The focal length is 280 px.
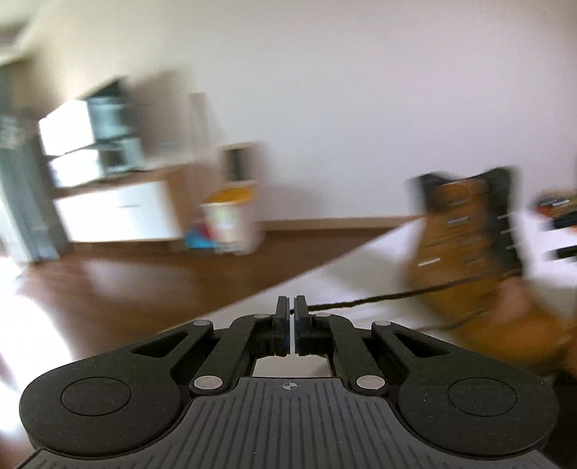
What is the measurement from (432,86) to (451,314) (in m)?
1.639

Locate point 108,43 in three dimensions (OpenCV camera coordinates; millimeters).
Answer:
(-1512, -1606, 1531)

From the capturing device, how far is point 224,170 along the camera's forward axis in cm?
192.7

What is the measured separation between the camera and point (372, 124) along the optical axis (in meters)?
1.589

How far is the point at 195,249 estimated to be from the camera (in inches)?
81.19

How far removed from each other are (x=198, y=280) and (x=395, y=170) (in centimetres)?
147.1

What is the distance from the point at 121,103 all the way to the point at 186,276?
1356 millimetres

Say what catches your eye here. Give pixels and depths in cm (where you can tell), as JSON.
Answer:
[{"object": "worktop", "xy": [325, 288], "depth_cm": 43.1}, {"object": "boot", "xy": [469, 251]}, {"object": "dark lace", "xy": [380, 298]}]

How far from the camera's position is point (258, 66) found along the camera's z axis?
5.038 feet

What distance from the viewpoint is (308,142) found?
1.740 m

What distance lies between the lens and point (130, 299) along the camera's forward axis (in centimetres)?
161.2

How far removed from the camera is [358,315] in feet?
1.197

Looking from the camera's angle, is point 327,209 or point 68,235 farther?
point 68,235

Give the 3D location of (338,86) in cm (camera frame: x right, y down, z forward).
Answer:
(30.8, -90.8, 151.3)

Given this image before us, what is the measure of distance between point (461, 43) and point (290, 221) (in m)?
1.769

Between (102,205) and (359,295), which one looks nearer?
(359,295)

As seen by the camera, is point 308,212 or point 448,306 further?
point 308,212

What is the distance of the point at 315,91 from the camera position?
1560 millimetres
